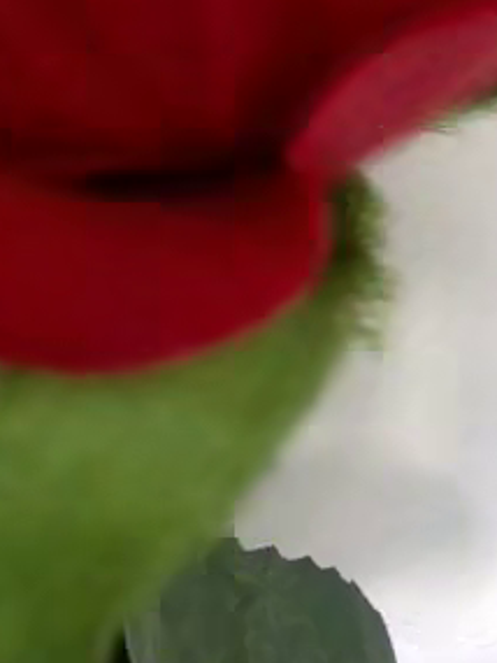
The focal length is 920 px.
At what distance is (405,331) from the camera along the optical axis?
0.341 ft

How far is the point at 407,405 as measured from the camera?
0.107 m

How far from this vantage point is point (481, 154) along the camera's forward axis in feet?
0.313

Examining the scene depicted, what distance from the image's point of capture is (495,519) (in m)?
0.113

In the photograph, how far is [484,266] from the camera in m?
0.100

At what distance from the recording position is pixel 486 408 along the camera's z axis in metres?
0.107

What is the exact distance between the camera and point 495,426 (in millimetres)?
108

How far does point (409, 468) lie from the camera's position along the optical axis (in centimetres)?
11.0

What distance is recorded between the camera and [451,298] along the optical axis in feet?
0.335
